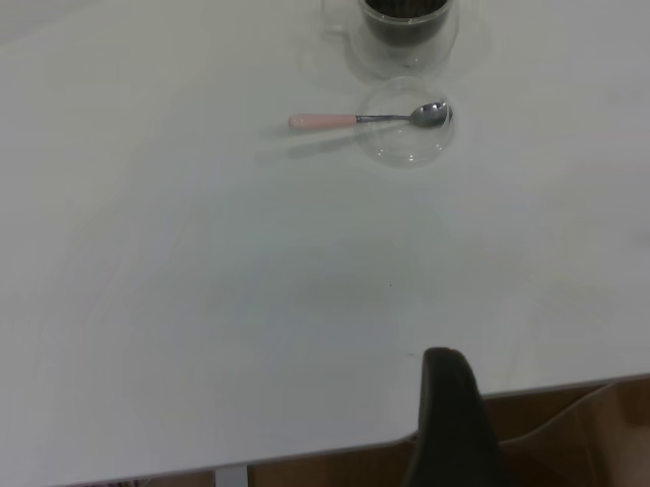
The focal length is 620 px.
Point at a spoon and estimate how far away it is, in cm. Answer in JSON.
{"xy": [430, 116], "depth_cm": 55.0}
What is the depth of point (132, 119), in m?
0.580
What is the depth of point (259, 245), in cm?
51.3
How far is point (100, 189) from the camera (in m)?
0.548
